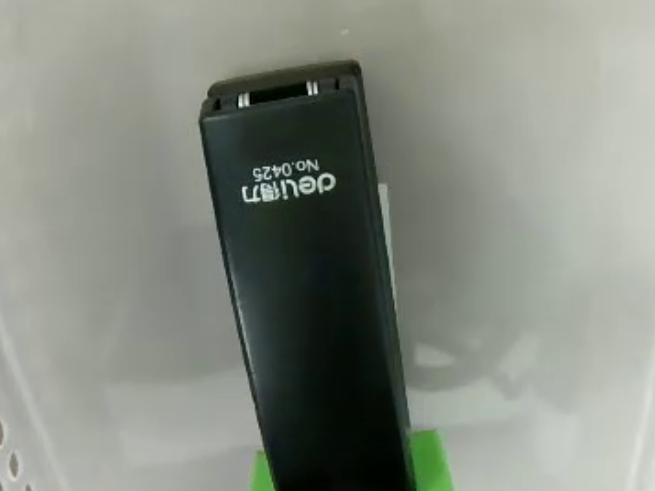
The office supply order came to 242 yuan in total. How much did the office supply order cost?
The order cost 242 yuan.
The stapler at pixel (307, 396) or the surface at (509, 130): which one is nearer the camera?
stapler at pixel (307, 396)
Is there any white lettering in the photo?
Yes, there is white lettering on the long object in the middle.
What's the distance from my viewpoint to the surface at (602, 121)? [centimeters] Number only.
14.7
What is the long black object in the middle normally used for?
Fastening sheets of paper together
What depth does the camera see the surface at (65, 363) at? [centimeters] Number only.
16.8
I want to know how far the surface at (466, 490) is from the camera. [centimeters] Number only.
19.0
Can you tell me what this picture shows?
A black Deli stapler with white printing lies over a pale grey surface, with bright green pieces at the bottom edge.
